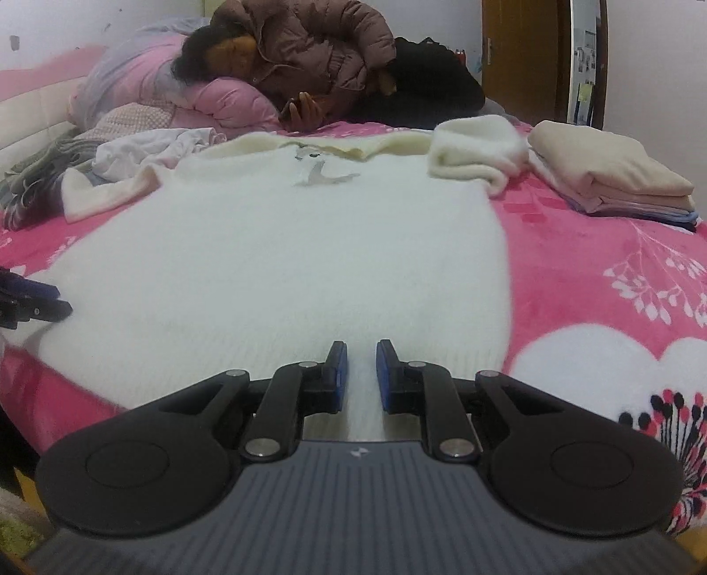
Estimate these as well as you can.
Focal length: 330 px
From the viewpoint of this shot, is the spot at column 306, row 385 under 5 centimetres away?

no

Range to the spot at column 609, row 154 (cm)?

That's 32.7 centimetres.

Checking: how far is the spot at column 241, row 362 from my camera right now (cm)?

Roughly 14.6 centimetres.

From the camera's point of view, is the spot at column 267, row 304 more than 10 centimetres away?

yes

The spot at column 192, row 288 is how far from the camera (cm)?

Roughly 19.8 centimetres from the viewpoint.

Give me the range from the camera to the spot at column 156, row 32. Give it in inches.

I'd say 31.5 inches.

